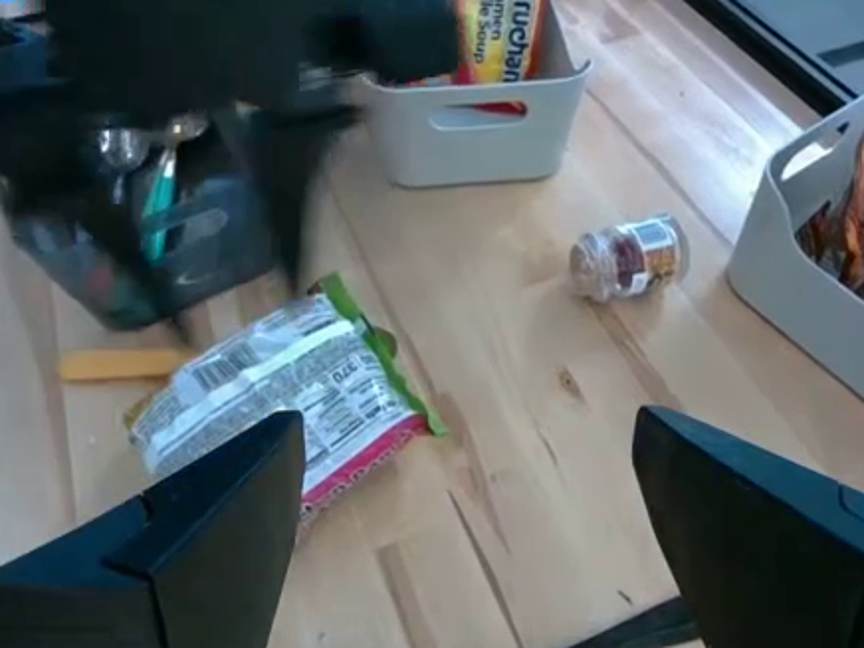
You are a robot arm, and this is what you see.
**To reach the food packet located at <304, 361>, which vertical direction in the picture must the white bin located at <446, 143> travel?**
down

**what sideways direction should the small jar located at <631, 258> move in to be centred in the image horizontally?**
left

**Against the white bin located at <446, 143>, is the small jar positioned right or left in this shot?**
right

